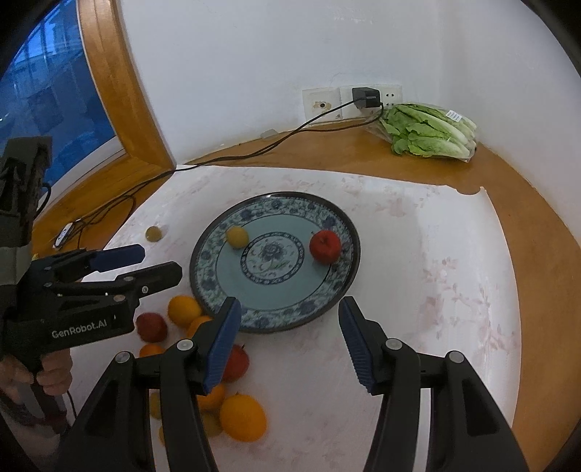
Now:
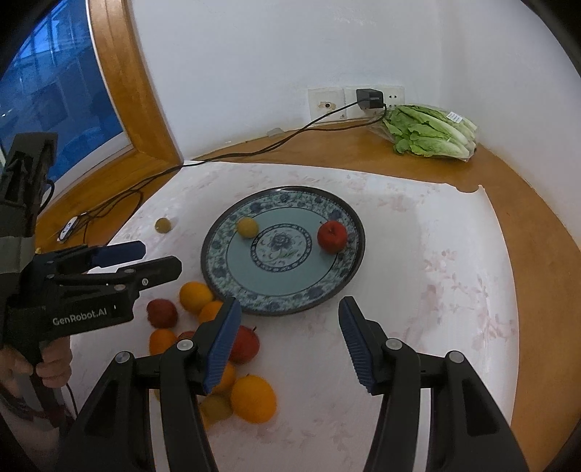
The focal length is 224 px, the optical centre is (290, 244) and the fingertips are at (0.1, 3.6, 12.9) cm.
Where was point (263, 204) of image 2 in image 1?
[254, 211]
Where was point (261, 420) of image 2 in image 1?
[252, 439]
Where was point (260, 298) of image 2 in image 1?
[250, 312]
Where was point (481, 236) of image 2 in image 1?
[483, 242]
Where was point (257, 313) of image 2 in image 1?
[246, 329]
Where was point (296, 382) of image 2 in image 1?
[288, 400]
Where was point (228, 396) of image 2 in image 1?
[218, 415]
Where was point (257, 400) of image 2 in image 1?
[246, 418]
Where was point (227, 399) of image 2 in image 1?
[216, 418]
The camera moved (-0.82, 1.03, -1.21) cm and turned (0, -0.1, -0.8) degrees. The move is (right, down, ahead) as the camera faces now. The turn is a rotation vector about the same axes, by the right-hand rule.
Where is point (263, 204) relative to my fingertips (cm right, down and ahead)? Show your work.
Same point in image 1: (254, 211)
Lens distortion: small
Corrected for the turn = (254, 211) rotated by (0, 0.1, 0.8) degrees = (255, 211)
Shift in x = 255 - 263 = -8 px, too small to triangulate
Depth by eye: about 28.7 cm
Right of the camera: about -3.6 cm
Down from the camera: about -5.2 cm
Offset = (right, down, depth) - fingertips = (-3.6, -5.2, 28.7) - (0.1, 3.6, 12.9) = (-3.7, -8.8, 15.8) cm
Between the fingers? no
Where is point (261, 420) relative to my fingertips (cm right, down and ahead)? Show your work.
Same point in image 1: (252, 439)
Lens distortion: too large to triangulate
Depth by eye: about 12.1 cm
Right of the camera: about -2.0 cm
Down from the camera: about 12.5 cm
Offset = (right, down, depth) - fingertips = (-2.0, 12.5, 12.1) - (0.1, 3.6, 12.9) = (-2.1, 8.9, -0.8) cm
Between the fingers? no
